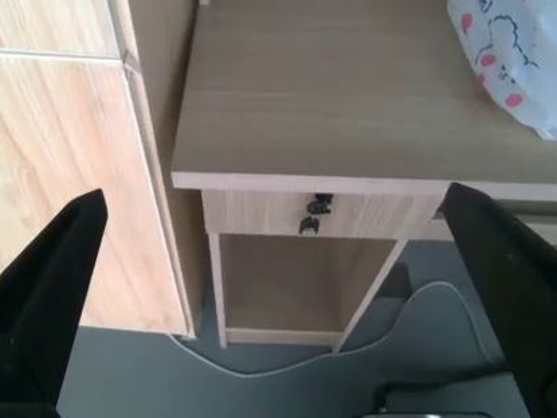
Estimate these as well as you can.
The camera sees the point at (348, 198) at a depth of 52.7cm.
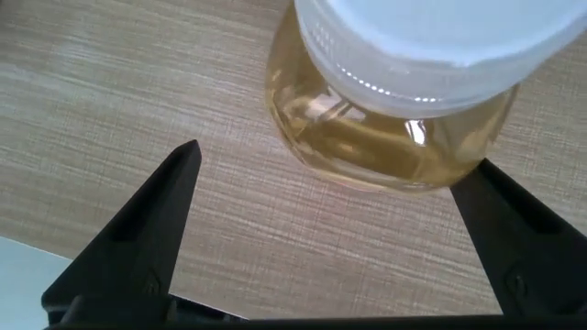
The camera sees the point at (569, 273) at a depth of 6.6cm.
